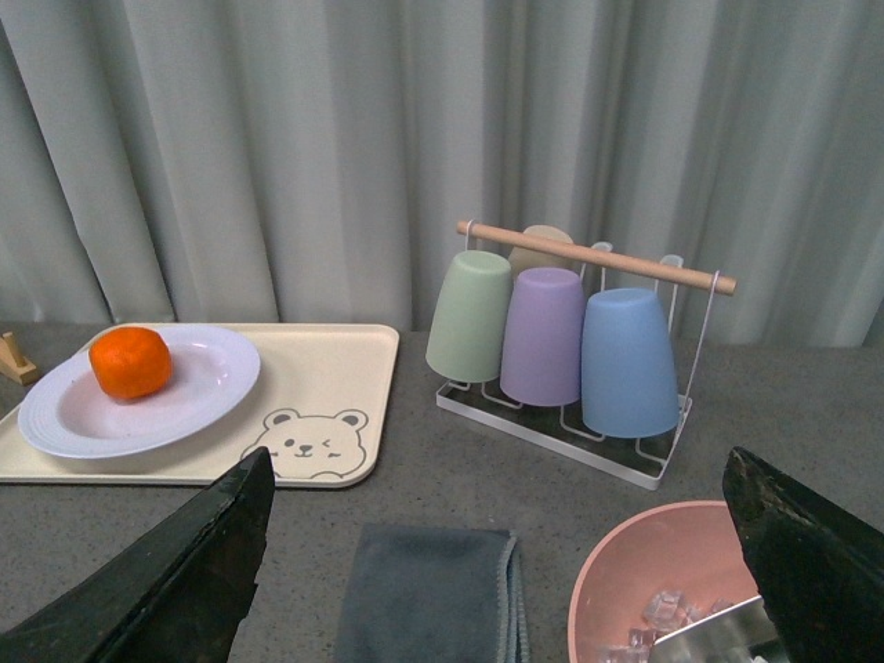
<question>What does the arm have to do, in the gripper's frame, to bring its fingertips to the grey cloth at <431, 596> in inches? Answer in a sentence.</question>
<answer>For the tool tip to get to the grey cloth at <431, 596>, move it 0.6 inches left, 10.7 inches down and 6.3 inches forward.</answer>
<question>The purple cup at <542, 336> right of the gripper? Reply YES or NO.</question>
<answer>YES.</answer>
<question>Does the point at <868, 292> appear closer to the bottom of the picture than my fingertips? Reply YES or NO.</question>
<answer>NO.</answer>
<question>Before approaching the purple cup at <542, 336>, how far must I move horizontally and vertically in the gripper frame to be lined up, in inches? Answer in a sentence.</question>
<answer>In gripper coordinates, pointing the fingers straight at the purple cup at <542, 336> calls for a shift of 2.9 inches right and 6.2 inches down.</answer>
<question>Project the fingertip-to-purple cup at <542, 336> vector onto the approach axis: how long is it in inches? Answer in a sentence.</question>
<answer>Only counting the approach direction, the purple cup at <542, 336> is forward of the fingertip plane by 12.7 inches.</answer>
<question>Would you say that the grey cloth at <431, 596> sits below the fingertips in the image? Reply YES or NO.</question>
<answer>YES.</answer>
